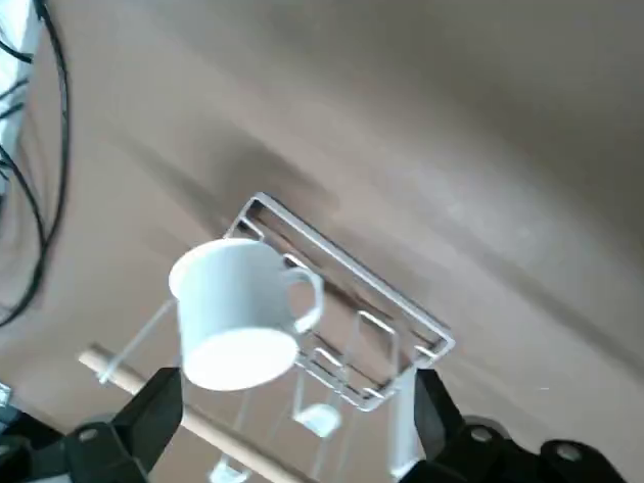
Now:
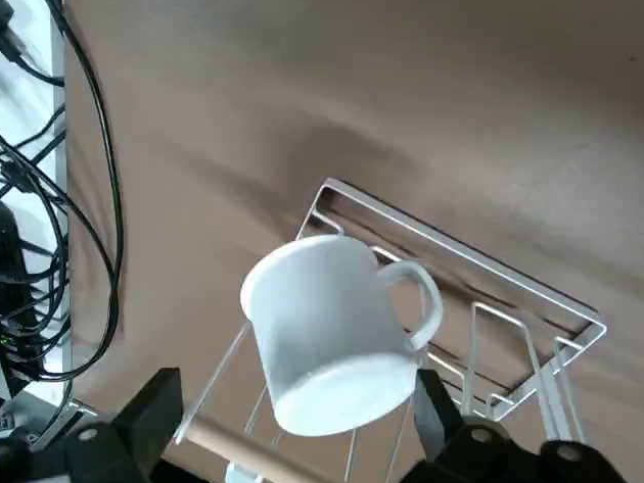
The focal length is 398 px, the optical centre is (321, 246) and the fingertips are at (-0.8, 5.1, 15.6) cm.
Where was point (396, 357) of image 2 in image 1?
[281, 333]
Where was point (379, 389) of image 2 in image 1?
[264, 354]
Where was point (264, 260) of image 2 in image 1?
[193, 251]
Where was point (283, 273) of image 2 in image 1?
[208, 262]
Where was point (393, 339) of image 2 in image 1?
[279, 320]
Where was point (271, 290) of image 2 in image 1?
[197, 273]
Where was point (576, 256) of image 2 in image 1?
[438, 285]
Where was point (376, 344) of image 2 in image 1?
[266, 321]
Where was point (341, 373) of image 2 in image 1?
[238, 337]
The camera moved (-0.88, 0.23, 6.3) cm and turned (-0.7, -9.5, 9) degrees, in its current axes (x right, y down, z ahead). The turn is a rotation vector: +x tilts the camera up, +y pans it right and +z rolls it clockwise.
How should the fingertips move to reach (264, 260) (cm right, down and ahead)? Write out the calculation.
In image 1: (193, 251)
Lens distortion: small
With the camera's turn undone = (193, 251) rotated by (0.7, 9.5, -9) degrees = (264, 260)
Shift in x = 264 − 264 = 0 px, too small to triangulate
Estimated depth ≈ 19.8 cm
Right of the camera = (x − centre x) × depth ÷ focal length = (264 − 321) × 19.8 ÷ 398 = -2.8 cm
Down from the camera = (y − centre y) × depth ÷ focal length = (260 − 246) × 19.8 ÷ 398 = 0.7 cm
Offset = (right, down, depth) − fingertips = (-2.8, 0.7, 19.8) − (-0.8, 5.1, 15.6) = (-2.0, -4.4, 4.2) cm
Between the fingers? no
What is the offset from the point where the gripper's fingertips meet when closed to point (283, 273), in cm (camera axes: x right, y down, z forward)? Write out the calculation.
In image 1: (208, 262)
Lens distortion: small
With the camera's turn undone = (208, 262) rotated by (0.7, 9.5, -9) degrees = (280, 269)
Shift in y = 269 − 273 = -4 px, too small to triangulate
Estimated depth ≈ 18.7 cm
Right of the camera = (x − centre x) × depth ÷ focal length = (283 − 321) × 18.7 ÷ 398 = -1.8 cm
Down from the camera = (y − centre y) × depth ÷ focal length = (273 − 246) × 18.7 ÷ 398 = 1.3 cm
Offset = (right, down, depth) − fingertips = (-1.8, 1.3, 18.7) − (-0.8, 5.1, 15.6) = (-1.0, -3.8, 3.1) cm
Between the fingers? no
